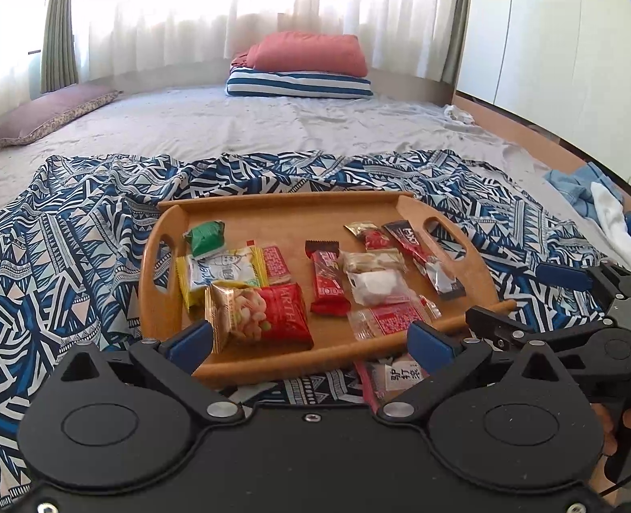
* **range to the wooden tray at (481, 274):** 30.1 centimetres
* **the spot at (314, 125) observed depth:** 75.9 centimetres
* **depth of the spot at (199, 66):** 123.2 centimetres
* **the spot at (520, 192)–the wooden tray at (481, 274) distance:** 45.4 centimetres
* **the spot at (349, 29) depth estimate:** 124.5 centimetres
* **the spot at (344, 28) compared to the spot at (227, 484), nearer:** The spot at (227, 484)
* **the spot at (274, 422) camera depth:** 5.7 centimetres
